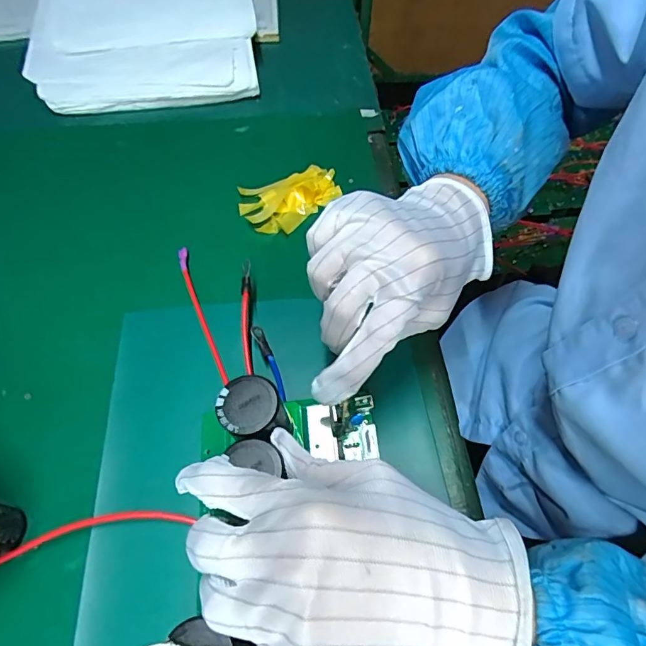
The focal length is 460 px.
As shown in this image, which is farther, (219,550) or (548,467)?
(548,467)

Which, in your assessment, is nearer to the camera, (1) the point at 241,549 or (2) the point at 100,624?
(1) the point at 241,549

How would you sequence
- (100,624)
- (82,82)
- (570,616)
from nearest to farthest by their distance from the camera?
1. (570,616)
2. (100,624)
3. (82,82)

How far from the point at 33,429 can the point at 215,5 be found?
0.469m

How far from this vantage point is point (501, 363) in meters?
0.404

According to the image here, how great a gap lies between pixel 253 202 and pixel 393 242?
225 millimetres

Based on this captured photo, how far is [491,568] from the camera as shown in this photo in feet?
0.612

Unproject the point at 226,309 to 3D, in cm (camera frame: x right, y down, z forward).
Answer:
(-7.5, -1.0, 37.4)

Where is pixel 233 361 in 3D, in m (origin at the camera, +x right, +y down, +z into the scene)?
(-0.067, 0.030, 0.355)

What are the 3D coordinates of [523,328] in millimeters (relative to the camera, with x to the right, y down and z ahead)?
(190, 6, 417)

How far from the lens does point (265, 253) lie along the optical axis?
41.2 cm

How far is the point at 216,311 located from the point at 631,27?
33.6 centimetres

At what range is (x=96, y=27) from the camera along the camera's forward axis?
0.511 meters

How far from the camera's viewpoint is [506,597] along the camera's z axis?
0.179 m

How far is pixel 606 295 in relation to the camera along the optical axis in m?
0.237

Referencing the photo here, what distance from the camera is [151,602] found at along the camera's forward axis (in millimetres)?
264

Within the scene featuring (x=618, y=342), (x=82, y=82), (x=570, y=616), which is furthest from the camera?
(x=82, y=82)

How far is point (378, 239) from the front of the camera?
0.817 feet

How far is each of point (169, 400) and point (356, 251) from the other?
0.178 meters

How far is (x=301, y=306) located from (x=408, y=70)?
0.809 meters

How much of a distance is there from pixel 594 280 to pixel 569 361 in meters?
0.049

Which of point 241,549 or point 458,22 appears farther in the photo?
point 458,22

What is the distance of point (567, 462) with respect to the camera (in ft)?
1.087
